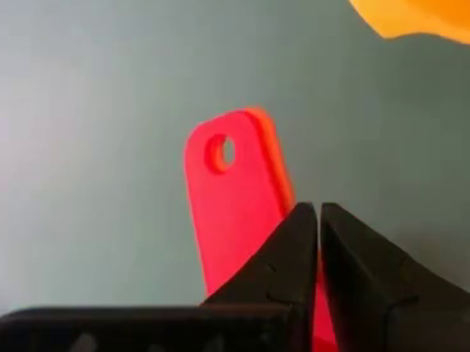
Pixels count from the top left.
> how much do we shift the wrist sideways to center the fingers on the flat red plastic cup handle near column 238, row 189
0.8 inches to the left
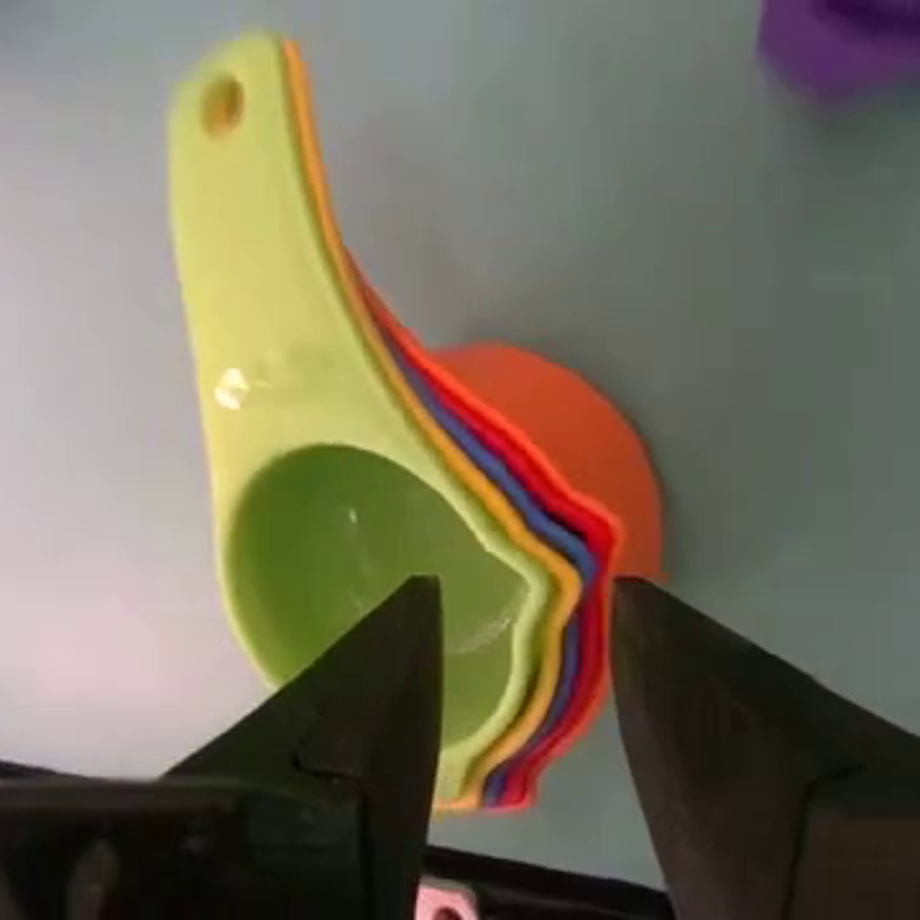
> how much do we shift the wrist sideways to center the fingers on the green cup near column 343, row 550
1.3 inches to the left
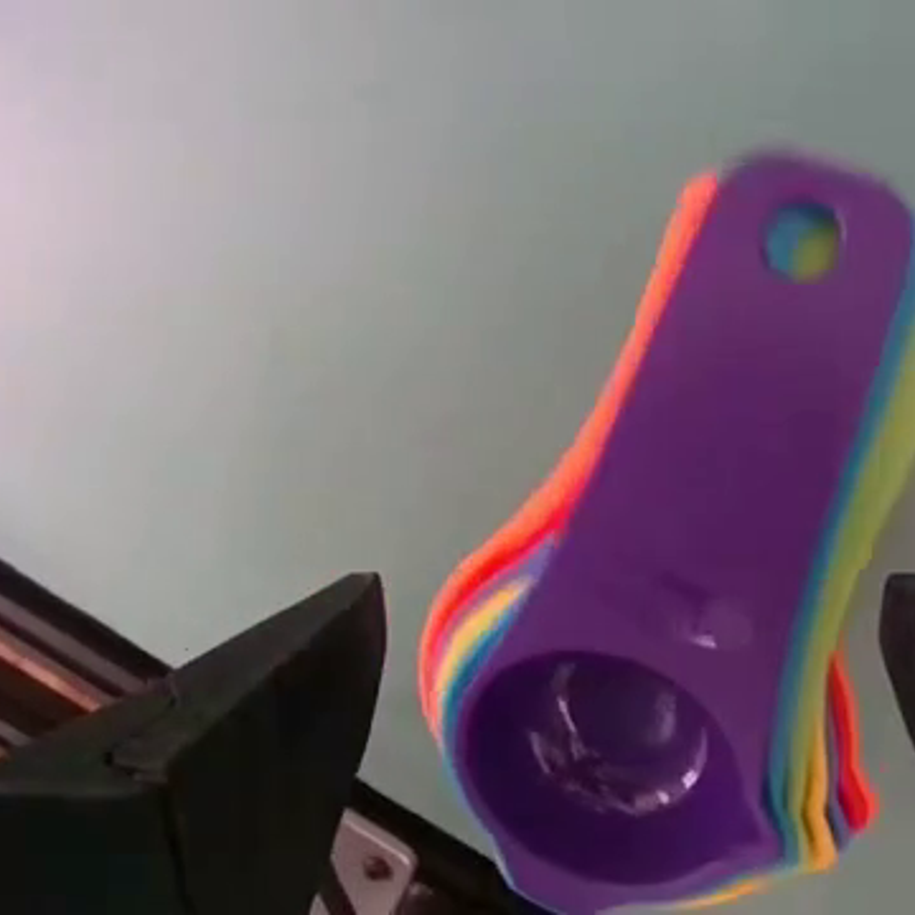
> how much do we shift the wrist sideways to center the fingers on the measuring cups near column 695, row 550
0.4 inches to the right
